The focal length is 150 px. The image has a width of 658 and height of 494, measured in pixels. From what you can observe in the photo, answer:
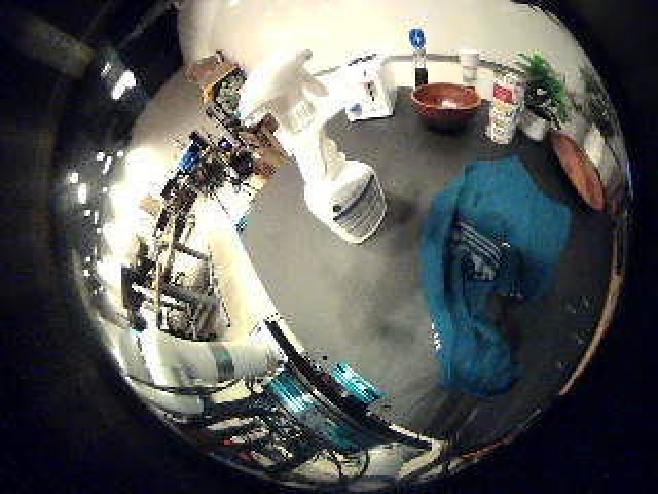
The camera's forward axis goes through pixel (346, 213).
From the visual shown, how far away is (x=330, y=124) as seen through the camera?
605 mm

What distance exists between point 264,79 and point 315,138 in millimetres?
73

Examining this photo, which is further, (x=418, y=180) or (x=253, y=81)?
(x=418, y=180)

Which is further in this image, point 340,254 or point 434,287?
point 340,254

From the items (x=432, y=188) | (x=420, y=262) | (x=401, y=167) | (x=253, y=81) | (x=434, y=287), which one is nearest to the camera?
(x=253, y=81)

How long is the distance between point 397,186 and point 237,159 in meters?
3.317

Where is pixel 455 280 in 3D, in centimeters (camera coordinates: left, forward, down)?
(-13.6, 16.3, 9.4)

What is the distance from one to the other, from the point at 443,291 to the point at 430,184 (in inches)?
8.70

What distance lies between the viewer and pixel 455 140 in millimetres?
337

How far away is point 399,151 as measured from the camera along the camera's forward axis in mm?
381

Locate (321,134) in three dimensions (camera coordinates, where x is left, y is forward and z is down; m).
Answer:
(0.029, 0.147, -0.075)

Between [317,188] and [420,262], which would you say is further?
[420,262]

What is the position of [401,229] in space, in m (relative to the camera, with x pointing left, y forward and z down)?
(-0.096, 0.277, 0.039)

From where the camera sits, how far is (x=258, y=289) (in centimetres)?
125.8

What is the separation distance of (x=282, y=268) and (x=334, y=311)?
0.518 feet

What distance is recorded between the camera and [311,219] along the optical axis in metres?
0.369

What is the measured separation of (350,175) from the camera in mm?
198

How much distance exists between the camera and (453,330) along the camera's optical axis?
0.136 meters

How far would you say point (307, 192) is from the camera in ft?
0.646

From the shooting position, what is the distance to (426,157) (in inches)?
13.44

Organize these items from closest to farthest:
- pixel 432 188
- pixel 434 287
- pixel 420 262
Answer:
pixel 434 287 < pixel 420 262 < pixel 432 188

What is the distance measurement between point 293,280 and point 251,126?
1.272 meters

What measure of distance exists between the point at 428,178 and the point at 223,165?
12.757 feet
